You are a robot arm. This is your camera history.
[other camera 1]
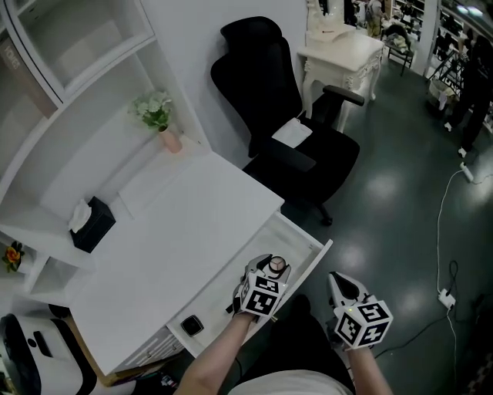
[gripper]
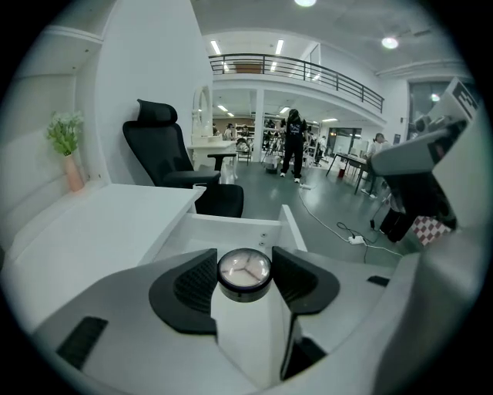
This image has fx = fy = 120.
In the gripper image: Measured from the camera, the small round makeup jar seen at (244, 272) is 0.08 m away.
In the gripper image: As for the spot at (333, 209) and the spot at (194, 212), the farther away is the spot at (333, 209).
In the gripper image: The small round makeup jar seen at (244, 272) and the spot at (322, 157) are 5.15 m apart.
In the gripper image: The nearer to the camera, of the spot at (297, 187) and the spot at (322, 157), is the spot at (297, 187).
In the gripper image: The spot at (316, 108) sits 3.65 m from the camera.
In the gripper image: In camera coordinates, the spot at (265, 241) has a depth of 0.26 m.
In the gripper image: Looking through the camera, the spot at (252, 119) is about 4.18 m away.
